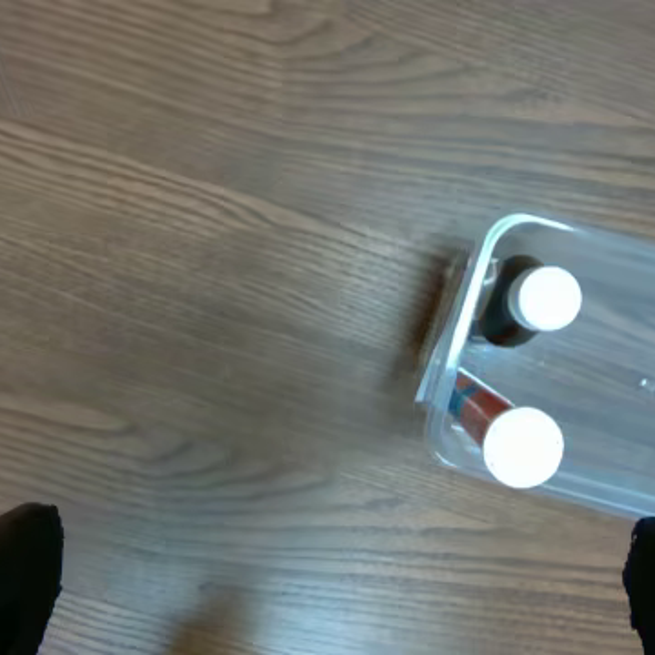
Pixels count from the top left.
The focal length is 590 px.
I need the distance from the fingertips to the white cap at pixel (524, 435). Report lengths in cm.
17.3

